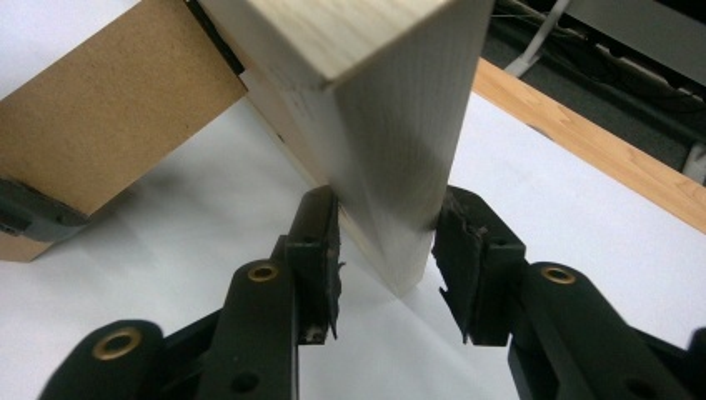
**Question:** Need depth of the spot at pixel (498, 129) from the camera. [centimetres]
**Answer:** 31.9 centimetres.

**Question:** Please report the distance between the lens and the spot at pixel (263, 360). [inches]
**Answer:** 2.0 inches.

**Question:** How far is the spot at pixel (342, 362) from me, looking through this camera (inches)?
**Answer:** 7.4 inches.

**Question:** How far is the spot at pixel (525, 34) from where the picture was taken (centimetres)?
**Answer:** 172.1 centimetres.

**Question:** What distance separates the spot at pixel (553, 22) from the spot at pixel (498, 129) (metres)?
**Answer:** 1.439 metres.

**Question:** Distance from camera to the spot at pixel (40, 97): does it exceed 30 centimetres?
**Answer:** No.

